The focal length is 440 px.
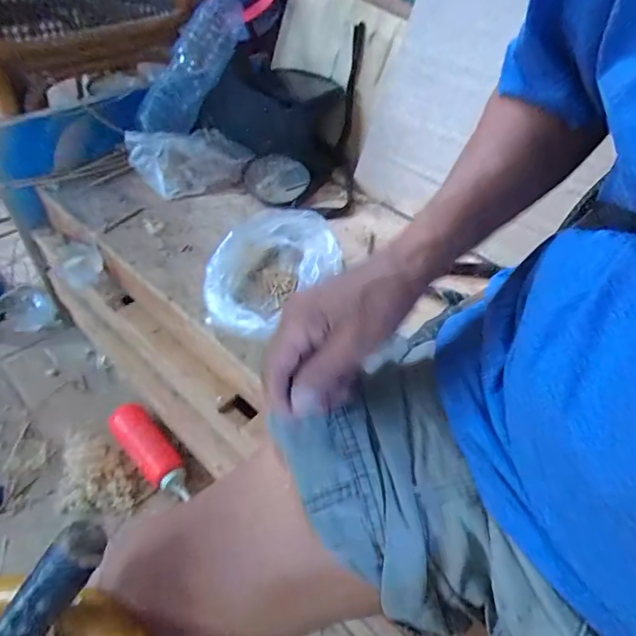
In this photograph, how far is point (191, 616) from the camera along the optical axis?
279mm

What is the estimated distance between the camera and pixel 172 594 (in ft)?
0.92

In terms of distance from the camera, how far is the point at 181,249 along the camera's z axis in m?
0.57

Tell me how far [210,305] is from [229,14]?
51.2 cm

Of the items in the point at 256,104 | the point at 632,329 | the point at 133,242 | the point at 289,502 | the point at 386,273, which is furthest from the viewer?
the point at 256,104

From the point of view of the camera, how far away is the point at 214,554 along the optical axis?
28.7cm

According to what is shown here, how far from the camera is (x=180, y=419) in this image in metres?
0.59

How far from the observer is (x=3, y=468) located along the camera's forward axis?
63.4 centimetres

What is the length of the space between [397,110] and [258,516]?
559mm

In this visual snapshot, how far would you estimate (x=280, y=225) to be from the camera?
53.0 cm

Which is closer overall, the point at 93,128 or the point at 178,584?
the point at 178,584

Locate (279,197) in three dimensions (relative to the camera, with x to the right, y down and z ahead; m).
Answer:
(-0.058, -0.182, 0.660)

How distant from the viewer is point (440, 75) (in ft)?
1.92

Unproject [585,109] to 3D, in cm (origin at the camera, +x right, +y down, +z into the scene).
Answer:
(16.9, -13.1, 27.6)

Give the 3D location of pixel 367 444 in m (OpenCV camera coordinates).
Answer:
(0.033, 0.084, 0.291)

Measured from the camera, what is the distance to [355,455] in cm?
29.0

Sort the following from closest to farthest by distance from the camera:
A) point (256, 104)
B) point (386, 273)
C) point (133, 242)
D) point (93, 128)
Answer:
point (386, 273), point (133, 242), point (93, 128), point (256, 104)

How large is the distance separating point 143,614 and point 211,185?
546 millimetres

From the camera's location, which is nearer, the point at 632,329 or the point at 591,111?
the point at 632,329

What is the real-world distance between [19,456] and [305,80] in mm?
733

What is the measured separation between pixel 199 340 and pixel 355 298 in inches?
11.15

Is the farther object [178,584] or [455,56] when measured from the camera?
[455,56]

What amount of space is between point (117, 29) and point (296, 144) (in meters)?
0.34
